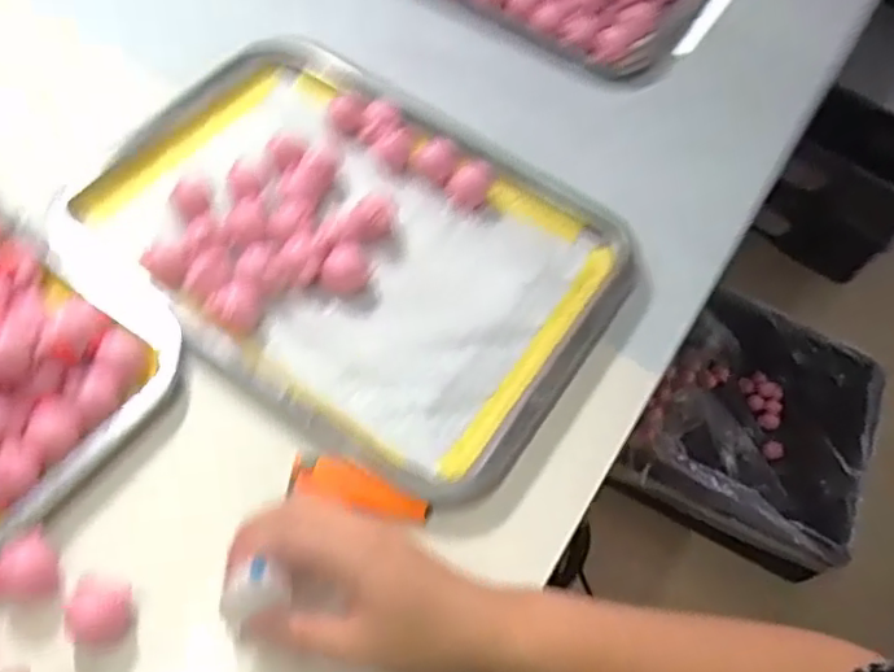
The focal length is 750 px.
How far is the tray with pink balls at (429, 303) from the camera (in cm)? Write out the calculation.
Opposite edges: (149, 118), (563, 395)
Real size: about 34.9 cm
Size in the image = sqrt((563 - 149)^2 + (395 - 118)^2) = 498 px
Distance from the camera = focal length * real size / size in the image = 750 * 34.9 / 498 = 52.6 cm
